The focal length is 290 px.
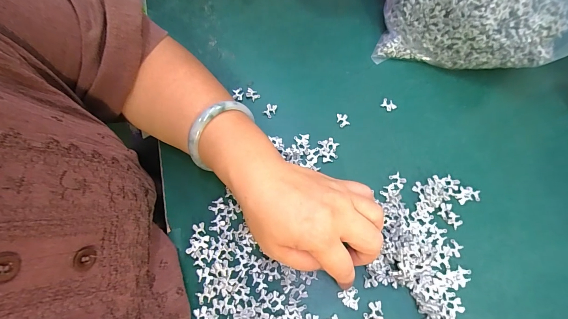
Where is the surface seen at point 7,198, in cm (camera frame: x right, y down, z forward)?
(-14.8, 2.1, 15.2)

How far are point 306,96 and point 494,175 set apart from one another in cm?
21.0

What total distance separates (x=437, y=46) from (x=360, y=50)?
3.29 inches

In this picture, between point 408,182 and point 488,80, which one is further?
point 488,80

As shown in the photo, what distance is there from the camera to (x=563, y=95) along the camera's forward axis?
0.316 meters

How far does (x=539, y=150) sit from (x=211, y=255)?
0.346 metres

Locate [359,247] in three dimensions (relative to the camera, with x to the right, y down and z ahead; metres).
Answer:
(0.057, 0.066, 0.215)

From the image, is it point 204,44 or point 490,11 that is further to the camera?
point 204,44

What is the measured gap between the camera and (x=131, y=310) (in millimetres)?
191

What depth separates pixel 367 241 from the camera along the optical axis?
0.210m

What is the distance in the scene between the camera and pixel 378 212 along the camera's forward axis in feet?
0.723

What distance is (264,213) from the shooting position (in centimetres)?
21.0

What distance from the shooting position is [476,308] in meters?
0.241

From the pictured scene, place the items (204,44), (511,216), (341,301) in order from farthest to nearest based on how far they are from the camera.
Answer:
(204,44)
(511,216)
(341,301)

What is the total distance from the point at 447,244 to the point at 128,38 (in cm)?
32.7

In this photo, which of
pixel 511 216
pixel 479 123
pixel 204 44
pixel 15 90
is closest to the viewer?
pixel 15 90

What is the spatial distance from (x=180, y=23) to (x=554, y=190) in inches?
18.03

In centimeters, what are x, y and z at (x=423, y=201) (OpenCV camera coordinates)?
(13.3, 4.0, 27.2)

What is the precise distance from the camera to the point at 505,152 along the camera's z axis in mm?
297

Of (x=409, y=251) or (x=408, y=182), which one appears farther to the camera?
(x=408, y=182)

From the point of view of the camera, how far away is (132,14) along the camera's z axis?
0.763 ft

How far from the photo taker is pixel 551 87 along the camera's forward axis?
0.321 metres

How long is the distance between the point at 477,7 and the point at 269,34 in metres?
0.217
